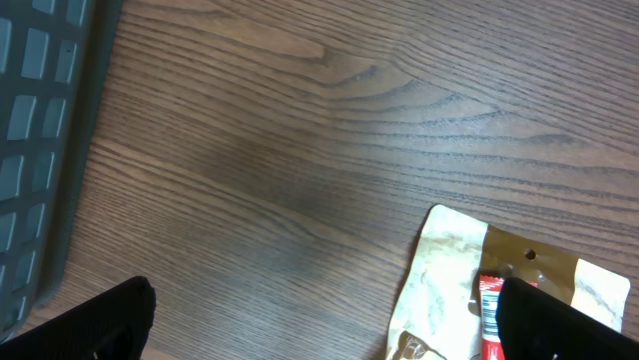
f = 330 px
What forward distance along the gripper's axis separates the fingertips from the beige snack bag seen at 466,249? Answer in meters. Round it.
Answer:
Still 0.12 meters.
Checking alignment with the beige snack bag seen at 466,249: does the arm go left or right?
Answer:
For the beige snack bag seen at 466,249, it's right.
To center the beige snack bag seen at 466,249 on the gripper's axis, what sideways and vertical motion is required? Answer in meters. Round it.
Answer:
Aligning the claw with the beige snack bag seen at 466,249 in the tool frame takes 0.11 meters to the right and 0.08 meters down.
